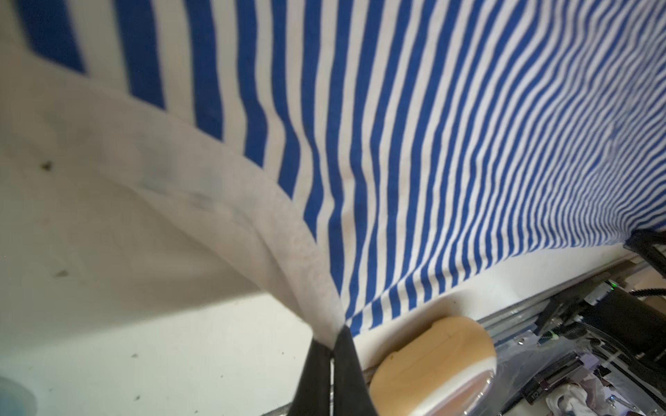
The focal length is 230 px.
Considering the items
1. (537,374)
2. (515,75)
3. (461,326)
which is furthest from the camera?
(537,374)

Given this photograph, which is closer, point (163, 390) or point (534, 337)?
point (163, 390)

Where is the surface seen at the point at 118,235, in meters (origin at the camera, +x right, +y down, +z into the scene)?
(-0.066, 0.008, 0.071)

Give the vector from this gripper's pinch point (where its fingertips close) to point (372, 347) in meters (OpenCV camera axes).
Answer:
(0.030, 0.045, 0.076)

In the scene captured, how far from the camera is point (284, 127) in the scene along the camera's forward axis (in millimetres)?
73

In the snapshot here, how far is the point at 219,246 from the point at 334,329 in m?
0.052

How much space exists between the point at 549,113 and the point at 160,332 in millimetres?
203

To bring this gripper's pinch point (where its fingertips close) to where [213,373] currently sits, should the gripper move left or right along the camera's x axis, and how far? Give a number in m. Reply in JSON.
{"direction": "left", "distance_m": 0.060}

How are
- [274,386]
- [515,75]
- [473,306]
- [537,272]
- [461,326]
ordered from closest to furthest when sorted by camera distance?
[515,75] → [274,386] → [461,326] → [473,306] → [537,272]

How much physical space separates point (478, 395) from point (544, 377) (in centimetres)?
56.4

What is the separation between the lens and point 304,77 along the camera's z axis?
2.73 inches

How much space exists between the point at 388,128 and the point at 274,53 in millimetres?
46

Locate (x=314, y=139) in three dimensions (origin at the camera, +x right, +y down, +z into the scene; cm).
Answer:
(-0.6, -2.2, 7.9)

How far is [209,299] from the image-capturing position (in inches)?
3.77

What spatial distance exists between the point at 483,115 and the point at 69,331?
0.582 ft

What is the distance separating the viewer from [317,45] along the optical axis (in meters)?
0.067

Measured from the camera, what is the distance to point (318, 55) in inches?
2.67

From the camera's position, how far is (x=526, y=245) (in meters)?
0.169

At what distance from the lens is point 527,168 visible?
0.132m

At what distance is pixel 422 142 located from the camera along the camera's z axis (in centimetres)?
9.7

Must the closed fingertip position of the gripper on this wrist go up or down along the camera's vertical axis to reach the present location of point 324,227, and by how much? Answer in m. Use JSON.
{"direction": "up", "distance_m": 0.043}

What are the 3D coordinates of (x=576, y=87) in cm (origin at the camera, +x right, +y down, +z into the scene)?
(12.0, -5.6, 11.4)

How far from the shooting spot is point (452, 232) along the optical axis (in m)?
0.133

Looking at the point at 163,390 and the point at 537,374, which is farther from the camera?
the point at 537,374

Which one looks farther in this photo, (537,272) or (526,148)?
(537,272)

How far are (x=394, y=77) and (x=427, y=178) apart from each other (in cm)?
4.6

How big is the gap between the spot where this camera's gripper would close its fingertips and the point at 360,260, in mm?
36
